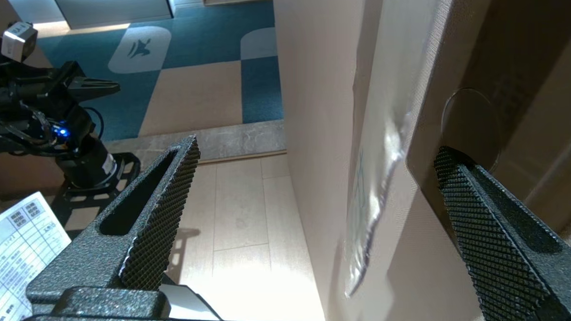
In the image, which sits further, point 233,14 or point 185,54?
point 233,14

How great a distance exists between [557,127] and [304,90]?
0.545 m

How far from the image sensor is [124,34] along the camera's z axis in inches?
109.33

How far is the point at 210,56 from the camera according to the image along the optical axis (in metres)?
2.291

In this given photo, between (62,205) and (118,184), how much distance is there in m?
0.103

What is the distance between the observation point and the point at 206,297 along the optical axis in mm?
1002

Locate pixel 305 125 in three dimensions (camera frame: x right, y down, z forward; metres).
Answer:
(0.043, -0.074, 0.660)

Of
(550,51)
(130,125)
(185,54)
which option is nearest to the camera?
(550,51)

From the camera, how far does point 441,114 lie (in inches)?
5.42

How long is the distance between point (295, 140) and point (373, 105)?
0.666m

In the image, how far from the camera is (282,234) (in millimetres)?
1139

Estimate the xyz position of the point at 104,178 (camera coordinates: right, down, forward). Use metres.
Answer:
(-0.361, 0.035, 0.625)

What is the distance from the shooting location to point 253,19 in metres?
2.755

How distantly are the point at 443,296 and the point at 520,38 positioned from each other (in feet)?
0.548

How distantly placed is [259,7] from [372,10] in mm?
3042

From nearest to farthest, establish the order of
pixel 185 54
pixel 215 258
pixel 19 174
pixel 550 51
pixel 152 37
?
1. pixel 550 51
2. pixel 215 258
3. pixel 19 174
4. pixel 185 54
5. pixel 152 37

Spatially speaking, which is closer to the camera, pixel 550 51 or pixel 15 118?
pixel 550 51

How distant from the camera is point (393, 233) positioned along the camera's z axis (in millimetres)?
270

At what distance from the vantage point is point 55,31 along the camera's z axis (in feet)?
9.648

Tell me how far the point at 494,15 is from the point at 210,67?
2222mm

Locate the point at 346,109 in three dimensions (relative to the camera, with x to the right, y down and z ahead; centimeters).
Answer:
(6.7, -5.6, 34.7)

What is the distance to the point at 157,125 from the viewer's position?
1725 millimetres

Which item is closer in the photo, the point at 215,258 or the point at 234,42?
the point at 215,258
